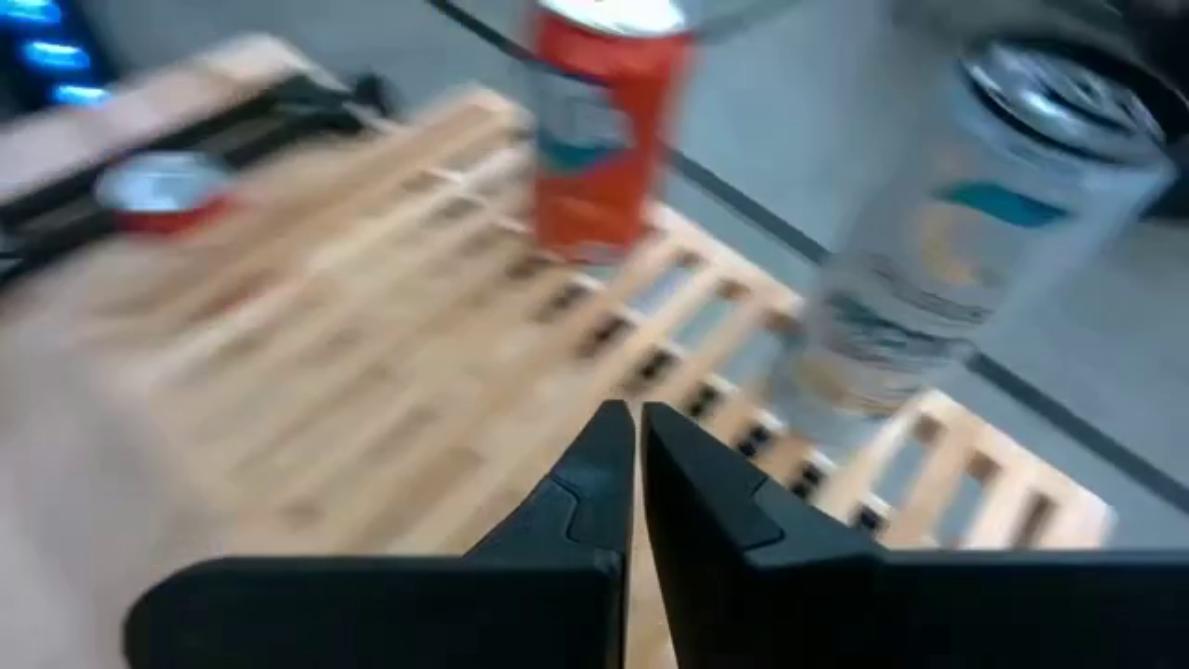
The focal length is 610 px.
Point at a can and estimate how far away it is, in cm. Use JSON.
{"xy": [614, 47], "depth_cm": 20.9}
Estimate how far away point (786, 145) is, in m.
1.967
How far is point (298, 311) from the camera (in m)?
0.278
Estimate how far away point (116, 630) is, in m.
0.344
